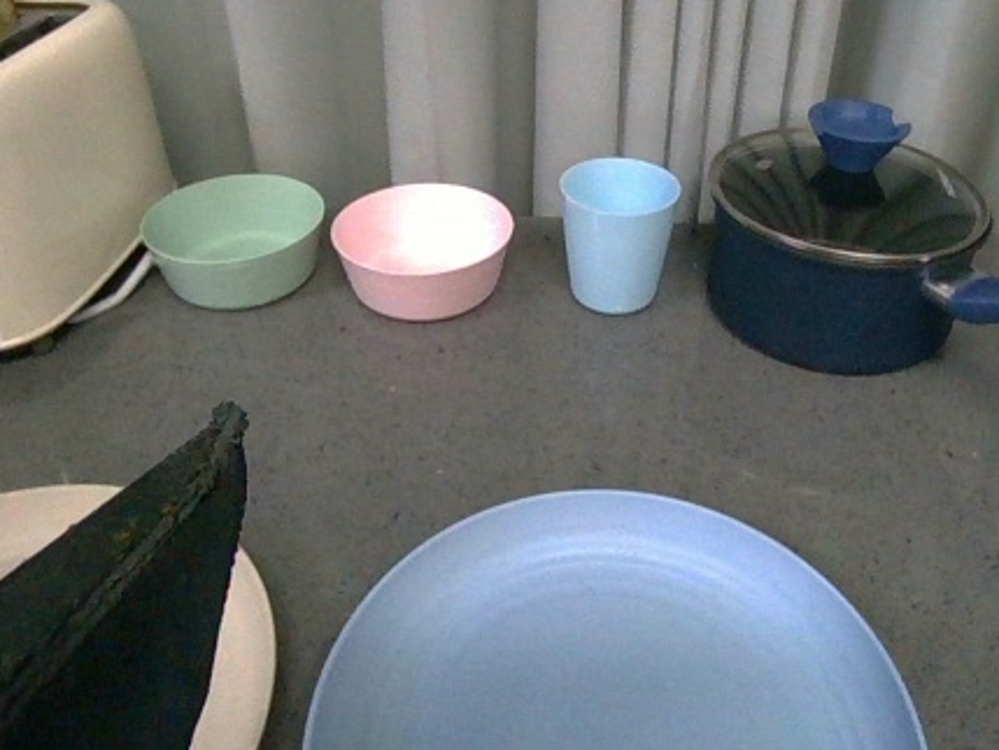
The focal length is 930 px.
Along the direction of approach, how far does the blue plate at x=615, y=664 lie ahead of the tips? The blue plate at x=615, y=664 is 165 millimetres ahead.
